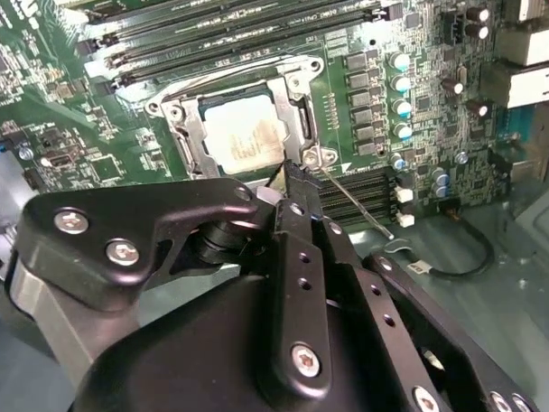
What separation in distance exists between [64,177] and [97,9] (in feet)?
0.368

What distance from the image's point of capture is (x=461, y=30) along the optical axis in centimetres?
17.9

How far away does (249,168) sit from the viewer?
0.715 feet

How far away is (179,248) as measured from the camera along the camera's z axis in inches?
3.82

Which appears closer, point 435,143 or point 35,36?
point 35,36

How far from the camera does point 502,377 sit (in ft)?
0.287

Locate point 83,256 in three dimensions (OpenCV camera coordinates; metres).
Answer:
(-0.034, 0.009, 0.064)

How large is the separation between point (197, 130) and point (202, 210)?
12.1cm

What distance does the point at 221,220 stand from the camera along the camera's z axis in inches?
4.11

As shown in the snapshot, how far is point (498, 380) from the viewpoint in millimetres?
85

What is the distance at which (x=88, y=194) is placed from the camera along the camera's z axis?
0.253 ft

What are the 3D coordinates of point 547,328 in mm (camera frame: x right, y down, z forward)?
(129, 58, 170)

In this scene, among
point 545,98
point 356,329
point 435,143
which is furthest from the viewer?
point 435,143

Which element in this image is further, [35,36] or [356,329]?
[35,36]

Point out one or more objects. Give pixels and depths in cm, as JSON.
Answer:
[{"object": "thin locking lever", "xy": [356, 201], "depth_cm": 23.9}]

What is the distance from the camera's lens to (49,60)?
0.188 m

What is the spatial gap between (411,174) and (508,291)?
0.266ft

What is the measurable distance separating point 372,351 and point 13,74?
224 mm
